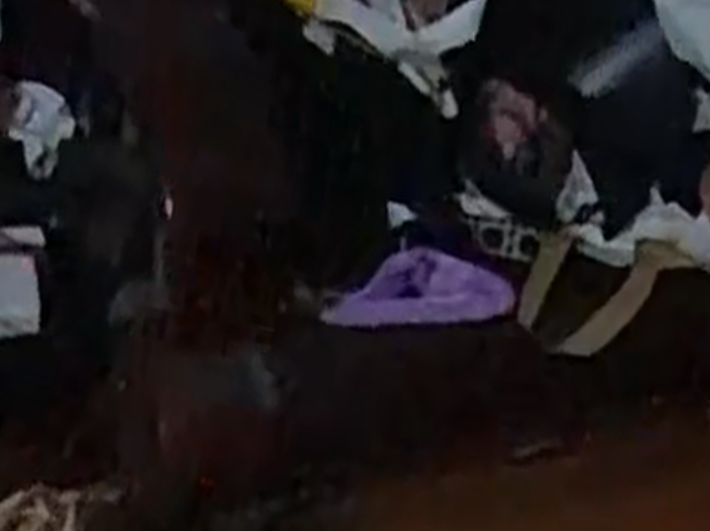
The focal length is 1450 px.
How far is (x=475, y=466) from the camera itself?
50.55 inches

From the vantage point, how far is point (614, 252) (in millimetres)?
1214

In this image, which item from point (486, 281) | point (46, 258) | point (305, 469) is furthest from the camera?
point (46, 258)

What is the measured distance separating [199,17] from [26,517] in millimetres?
432

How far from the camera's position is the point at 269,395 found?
1.243 metres

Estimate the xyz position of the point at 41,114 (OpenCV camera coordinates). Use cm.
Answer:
(-30.1, -14.5, 140.7)

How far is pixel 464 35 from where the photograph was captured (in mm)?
1210

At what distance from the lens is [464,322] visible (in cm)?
115.5

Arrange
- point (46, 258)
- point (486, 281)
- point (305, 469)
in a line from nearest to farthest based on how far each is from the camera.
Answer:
point (486, 281), point (305, 469), point (46, 258)

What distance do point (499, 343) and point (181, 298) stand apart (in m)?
0.353

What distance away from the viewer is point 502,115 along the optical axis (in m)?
1.301

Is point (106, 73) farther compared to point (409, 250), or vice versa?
point (106, 73)

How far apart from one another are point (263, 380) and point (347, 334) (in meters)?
0.098

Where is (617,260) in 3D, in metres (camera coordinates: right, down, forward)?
(0.221, -0.005, 1.204)

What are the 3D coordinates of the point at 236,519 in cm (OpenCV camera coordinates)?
(-11.0, 23.7, 135.1)

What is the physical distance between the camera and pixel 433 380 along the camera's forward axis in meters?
1.210

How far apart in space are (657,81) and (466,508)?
1.391 feet

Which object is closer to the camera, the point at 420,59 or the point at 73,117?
the point at 420,59

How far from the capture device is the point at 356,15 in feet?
3.775

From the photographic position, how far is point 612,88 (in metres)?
1.281

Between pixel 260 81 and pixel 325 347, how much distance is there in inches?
8.85

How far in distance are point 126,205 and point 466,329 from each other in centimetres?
46.4

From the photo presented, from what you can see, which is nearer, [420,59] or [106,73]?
[420,59]
